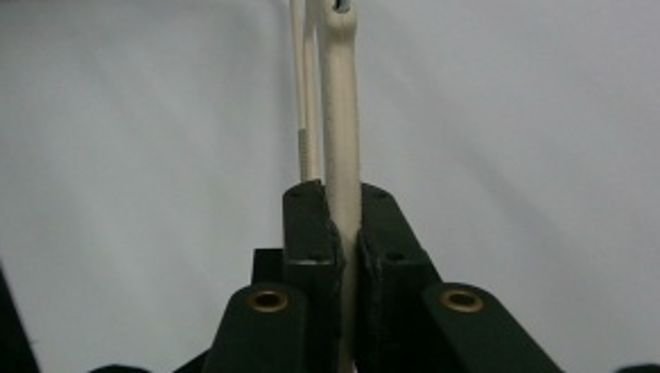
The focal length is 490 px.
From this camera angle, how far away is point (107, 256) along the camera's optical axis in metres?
0.219

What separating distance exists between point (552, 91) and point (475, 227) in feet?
0.344

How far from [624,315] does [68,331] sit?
0.237 meters

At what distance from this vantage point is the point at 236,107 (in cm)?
27.1

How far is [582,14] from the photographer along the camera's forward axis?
0.325 m

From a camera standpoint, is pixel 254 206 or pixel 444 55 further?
pixel 444 55

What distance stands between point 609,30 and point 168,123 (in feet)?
0.896

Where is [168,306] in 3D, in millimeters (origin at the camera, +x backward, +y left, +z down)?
(-208, 70, 52)

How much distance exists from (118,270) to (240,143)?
8.8 centimetres

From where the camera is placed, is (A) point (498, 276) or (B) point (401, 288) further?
(A) point (498, 276)

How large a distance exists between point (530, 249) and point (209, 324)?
0.148m

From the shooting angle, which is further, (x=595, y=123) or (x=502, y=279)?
(x=595, y=123)

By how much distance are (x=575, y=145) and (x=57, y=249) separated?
26.4 centimetres

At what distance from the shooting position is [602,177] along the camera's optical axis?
0.842ft

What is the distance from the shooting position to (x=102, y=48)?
0.960 ft

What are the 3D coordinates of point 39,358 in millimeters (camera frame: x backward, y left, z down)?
(-193, 121, 71)

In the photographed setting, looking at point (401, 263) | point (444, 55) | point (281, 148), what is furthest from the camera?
point (444, 55)

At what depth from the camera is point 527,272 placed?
22.6 centimetres

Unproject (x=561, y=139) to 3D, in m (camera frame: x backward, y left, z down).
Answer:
(-0.269, -0.121, -0.025)

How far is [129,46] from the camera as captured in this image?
29.4 centimetres

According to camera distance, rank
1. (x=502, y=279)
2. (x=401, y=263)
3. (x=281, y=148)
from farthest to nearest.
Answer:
(x=281, y=148) > (x=502, y=279) > (x=401, y=263)

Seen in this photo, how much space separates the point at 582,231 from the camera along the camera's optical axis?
23.9 centimetres

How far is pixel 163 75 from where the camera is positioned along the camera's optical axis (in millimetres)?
282
